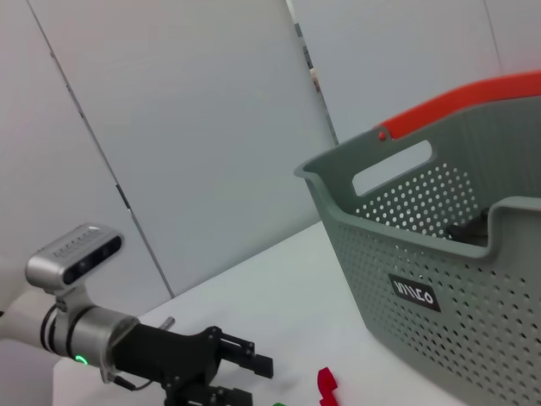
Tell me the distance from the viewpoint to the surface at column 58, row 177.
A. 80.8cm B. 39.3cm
A. 80.8cm
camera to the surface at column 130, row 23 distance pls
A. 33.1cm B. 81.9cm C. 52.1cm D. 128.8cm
B. 81.9cm
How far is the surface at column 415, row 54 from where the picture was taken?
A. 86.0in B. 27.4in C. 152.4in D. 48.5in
B. 27.4in
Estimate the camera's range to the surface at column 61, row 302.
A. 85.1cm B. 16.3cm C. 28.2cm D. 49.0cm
D. 49.0cm
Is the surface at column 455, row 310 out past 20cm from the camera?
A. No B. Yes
B. Yes
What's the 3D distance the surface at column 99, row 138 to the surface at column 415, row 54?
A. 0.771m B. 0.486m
B. 0.486m
